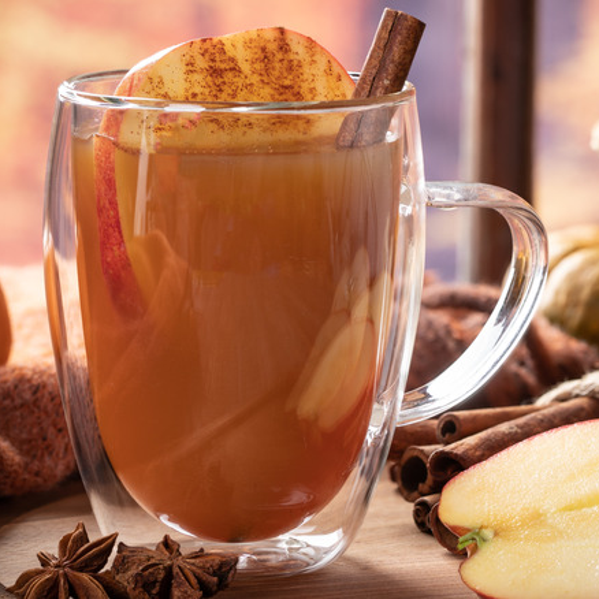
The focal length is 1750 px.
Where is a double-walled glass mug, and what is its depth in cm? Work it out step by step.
Location: (250, 309)
Edges: (242, 572), (255, 104)
Size in pixels = √((255 - 242)² + (572 - 104)²) = 468 px
Physical size ≈ 10.9 cm
Distance from the camera = focal length × physical size / size in pixels = 1750 × 10.9 / 468 = 40.8 cm
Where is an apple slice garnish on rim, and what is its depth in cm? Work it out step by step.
Location: (205, 82)
Edges: (99, 214), (307, 36)
Size in pixels = √((307 - 99)² + (214 - 36)²) = 274 px
Physical size ≈ 6.3 cm
Distance from the camera = focal length × physical size / size in pixels = 1750 × 6.3 / 274 = 40.2 cm
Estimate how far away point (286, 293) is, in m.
0.398
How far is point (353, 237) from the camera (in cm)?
40.3
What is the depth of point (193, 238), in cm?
39.4
